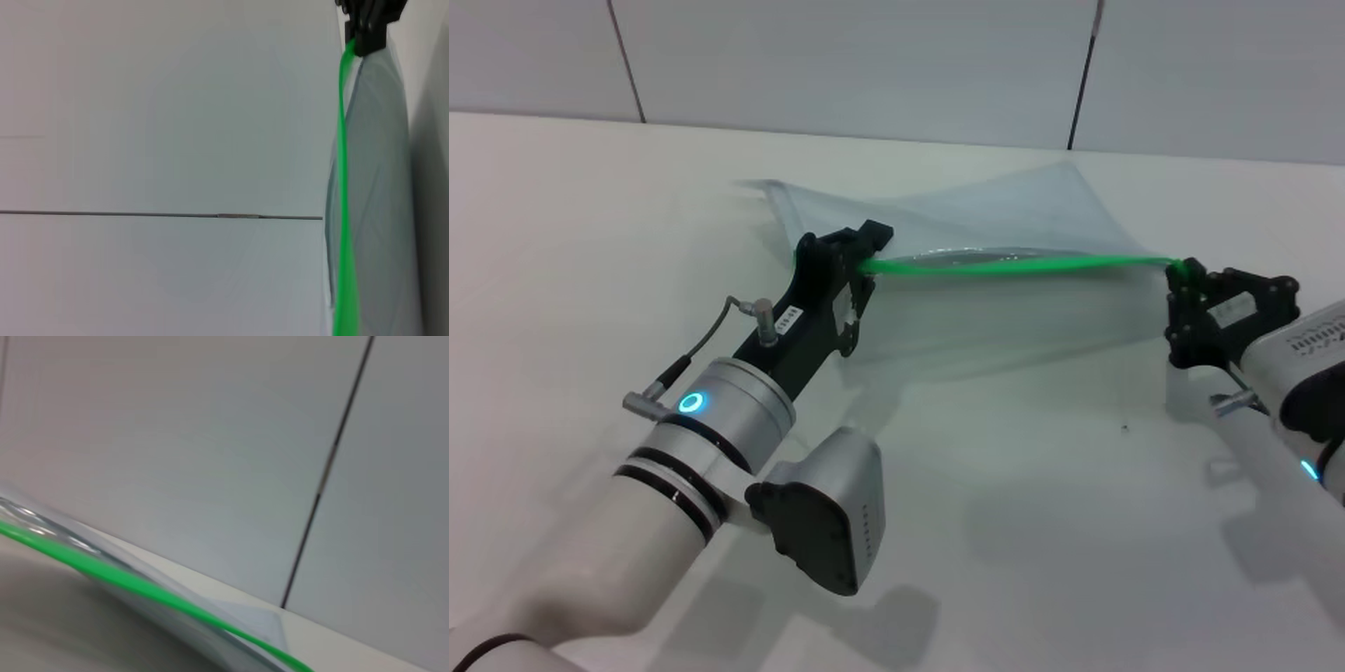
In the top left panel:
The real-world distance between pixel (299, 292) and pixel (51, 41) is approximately 40.3 cm.
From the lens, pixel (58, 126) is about 48.5 cm away.
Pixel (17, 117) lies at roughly 48.8 cm from the camera.
